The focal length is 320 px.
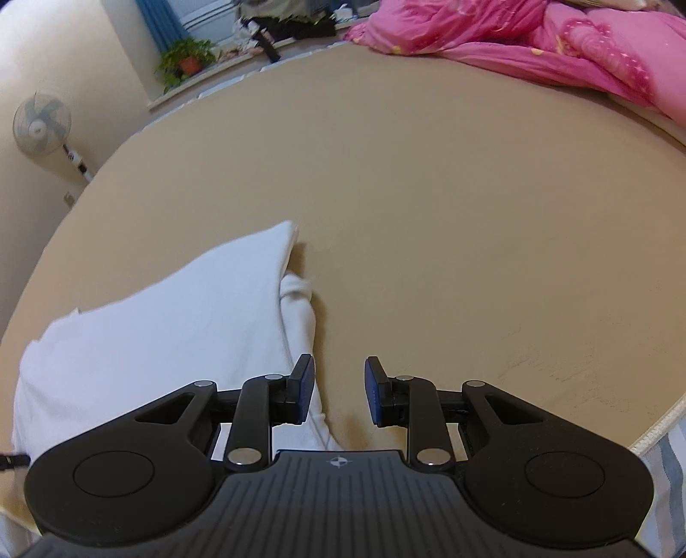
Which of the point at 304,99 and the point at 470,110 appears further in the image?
the point at 304,99

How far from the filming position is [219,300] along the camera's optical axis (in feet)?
0.921

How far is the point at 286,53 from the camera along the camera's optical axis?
4.903 ft

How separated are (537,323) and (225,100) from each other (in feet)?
3.627

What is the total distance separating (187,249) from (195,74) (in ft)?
6.884

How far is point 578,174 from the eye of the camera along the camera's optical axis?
29.4 cm

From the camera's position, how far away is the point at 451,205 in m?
0.308

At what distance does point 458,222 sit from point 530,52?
55.7 cm

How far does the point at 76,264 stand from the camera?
49.3cm

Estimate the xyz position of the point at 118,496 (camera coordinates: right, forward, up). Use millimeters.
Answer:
(-40, 38, -37)

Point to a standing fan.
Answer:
[41, 122]

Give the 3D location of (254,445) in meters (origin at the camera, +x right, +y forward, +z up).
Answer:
(-0.019, 0.062, -0.033)

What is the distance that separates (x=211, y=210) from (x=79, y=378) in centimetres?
29.2

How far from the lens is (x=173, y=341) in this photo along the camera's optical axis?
10.68 inches

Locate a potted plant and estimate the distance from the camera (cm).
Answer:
[187, 58], 160.1 cm

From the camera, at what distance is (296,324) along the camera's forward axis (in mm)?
243

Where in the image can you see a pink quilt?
(536, 47)

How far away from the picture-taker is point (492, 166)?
1.097ft

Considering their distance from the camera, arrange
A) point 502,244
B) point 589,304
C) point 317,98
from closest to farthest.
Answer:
1. point 589,304
2. point 502,244
3. point 317,98

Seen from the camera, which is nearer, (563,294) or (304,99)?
(563,294)
